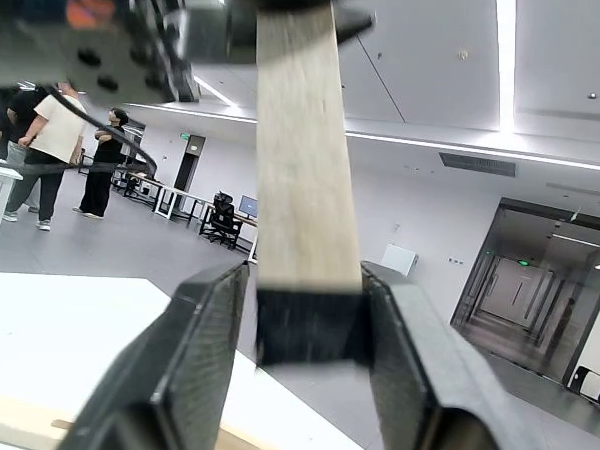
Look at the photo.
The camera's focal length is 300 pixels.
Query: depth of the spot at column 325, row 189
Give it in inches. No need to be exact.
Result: 4
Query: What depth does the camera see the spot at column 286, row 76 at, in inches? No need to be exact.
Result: 4
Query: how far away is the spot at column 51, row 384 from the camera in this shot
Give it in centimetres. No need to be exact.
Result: 35
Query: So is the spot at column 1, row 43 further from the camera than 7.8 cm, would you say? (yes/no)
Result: yes
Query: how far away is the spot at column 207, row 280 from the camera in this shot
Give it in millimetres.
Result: 77
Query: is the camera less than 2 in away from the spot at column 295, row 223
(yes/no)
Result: no
